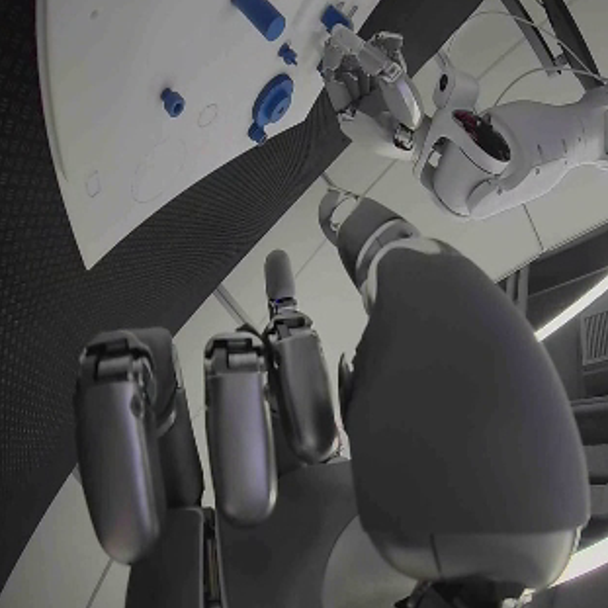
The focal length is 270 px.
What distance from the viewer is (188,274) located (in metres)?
0.550

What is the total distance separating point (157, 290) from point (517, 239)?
1.603 m

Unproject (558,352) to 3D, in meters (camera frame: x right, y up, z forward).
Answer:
(2.551, -0.401, 1.835)

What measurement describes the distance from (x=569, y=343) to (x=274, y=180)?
2966mm

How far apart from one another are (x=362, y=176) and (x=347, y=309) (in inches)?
23.64

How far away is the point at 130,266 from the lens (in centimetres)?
31.4

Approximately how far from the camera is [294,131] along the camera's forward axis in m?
0.475

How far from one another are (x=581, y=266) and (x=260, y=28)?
3314 mm

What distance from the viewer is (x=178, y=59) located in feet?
0.474

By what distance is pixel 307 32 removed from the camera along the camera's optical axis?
0.234m

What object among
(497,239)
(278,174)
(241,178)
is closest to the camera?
(241,178)

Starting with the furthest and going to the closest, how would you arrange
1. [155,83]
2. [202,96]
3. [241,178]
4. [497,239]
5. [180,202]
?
[497,239]
[241,178]
[180,202]
[202,96]
[155,83]

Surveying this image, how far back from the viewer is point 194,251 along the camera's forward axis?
19.36 inches

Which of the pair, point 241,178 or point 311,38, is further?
point 241,178

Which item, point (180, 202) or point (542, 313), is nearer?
point (180, 202)

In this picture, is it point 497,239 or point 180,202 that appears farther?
point 497,239

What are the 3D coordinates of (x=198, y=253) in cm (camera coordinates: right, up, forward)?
(-21.5, 8.1, 51.5)

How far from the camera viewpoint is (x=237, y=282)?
1298 mm

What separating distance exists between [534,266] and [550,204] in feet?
5.053

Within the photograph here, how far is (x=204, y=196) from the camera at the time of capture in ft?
1.212

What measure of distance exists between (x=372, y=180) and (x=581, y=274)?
8.294ft

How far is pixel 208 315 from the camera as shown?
4.027 ft

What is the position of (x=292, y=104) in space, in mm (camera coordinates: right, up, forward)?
(-25, 241, 360)
